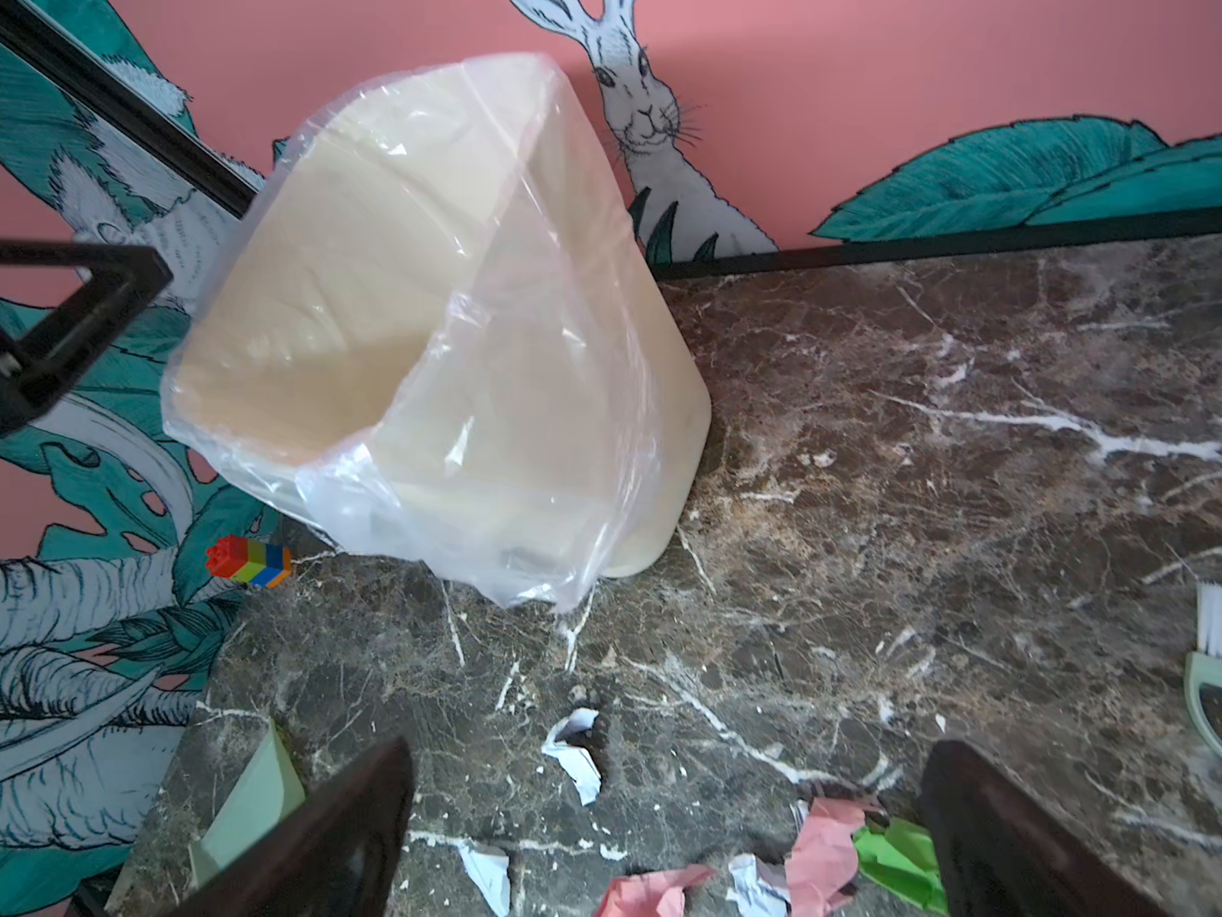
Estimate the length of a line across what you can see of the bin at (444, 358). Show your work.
Actual size ≈ 21.1 cm
Opposite edges: (368, 554), (583, 113)
Apparent size = sqrt((583 - 368)^2 + (554 - 113)^2) = 491 px
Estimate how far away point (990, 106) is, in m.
0.35
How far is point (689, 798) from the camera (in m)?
0.35
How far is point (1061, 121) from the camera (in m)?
0.34
